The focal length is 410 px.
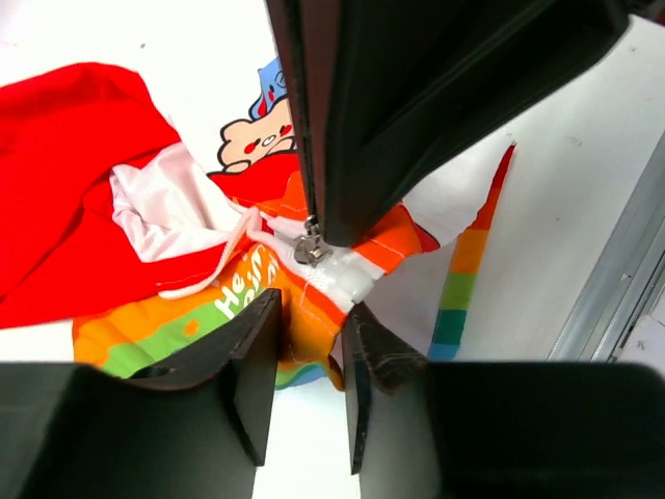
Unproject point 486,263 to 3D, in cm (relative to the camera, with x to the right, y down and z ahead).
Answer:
(13.5, 0.8, 33.8)

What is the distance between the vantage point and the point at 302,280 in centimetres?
12.5

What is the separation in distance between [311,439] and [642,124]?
14.92 inches

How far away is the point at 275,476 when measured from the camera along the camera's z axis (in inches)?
13.65

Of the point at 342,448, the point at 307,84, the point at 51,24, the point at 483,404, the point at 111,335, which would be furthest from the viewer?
the point at 51,24

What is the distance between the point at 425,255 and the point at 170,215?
0.233 m

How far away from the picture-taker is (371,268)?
4.65 inches

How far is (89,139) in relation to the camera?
0.399m

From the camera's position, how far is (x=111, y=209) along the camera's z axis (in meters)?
0.381

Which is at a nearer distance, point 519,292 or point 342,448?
point 342,448

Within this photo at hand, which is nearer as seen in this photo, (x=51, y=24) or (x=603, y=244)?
(x=603, y=244)

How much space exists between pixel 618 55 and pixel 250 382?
418mm

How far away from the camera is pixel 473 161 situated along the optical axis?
0.323 meters

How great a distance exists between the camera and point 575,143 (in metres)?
0.337

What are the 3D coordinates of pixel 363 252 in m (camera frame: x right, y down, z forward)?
(0.011, 0.000, 0.121)

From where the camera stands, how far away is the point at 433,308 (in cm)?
34.1

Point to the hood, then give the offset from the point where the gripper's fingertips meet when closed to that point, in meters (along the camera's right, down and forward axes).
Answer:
(62, 156), offset (-0.256, -0.114, 0.254)

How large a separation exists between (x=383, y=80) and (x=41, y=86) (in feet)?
1.435
